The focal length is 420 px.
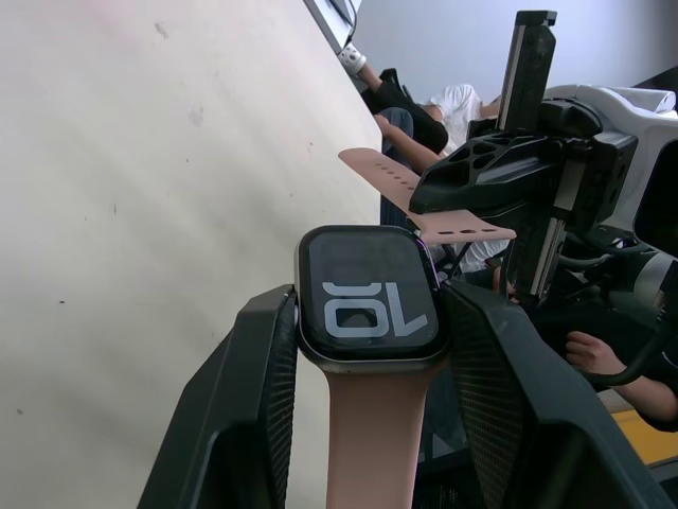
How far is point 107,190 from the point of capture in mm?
170

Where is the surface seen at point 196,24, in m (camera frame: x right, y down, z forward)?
(-0.097, -0.155, 0.281)

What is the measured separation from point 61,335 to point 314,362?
9.7cm

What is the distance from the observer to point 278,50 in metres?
0.402

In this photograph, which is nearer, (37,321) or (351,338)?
(351,338)

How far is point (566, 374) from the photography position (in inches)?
2.51

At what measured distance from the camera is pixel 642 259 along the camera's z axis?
0.330 meters

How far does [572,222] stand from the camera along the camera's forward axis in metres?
0.174

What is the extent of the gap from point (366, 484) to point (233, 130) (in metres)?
0.233

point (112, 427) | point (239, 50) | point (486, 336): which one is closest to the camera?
point (486, 336)

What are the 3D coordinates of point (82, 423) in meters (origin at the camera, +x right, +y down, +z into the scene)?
(-0.081, 0.053, 0.130)

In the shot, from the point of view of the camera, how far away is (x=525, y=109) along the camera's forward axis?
0.583ft

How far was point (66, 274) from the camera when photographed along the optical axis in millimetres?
144

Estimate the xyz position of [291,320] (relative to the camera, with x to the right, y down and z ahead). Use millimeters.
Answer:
(-11, 15, 94)

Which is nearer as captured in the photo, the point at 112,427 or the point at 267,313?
the point at 267,313

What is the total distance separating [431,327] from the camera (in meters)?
0.092

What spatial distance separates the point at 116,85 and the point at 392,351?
18.6cm

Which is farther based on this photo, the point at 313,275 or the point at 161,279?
the point at 161,279

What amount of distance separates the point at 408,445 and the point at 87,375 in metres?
0.107

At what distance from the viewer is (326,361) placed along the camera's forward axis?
8.9cm

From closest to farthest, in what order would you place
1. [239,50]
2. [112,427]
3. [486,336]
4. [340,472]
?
[486,336], [340,472], [112,427], [239,50]

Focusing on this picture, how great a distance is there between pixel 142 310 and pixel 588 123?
0.197m

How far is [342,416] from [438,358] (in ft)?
0.085
